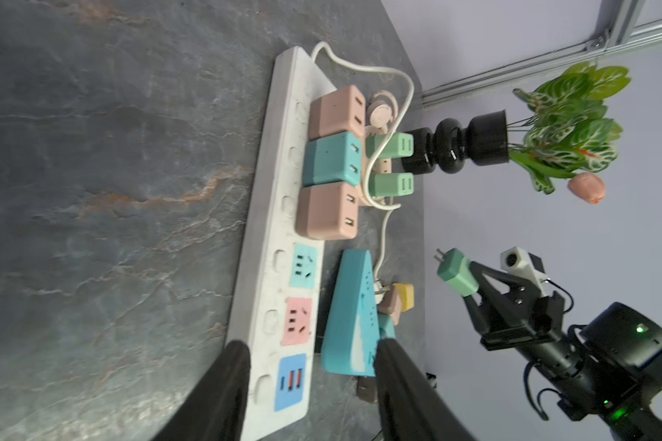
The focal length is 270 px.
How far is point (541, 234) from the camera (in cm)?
59.4
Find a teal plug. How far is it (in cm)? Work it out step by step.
Pixel: (454, 273)
Endpoints: (446, 282), (468, 258)
Apparent size = sqrt((468 - 446)^2 + (282 - 258)^2) = 33 px
True size ≈ 4.4 cm
Distance = focal length * true size / apparent size = 270 * 4.4 / 33 = 36.0 cm
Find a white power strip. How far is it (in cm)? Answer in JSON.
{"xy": [279, 273], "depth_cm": 20.8}
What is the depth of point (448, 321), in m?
0.668
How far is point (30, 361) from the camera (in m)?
0.121
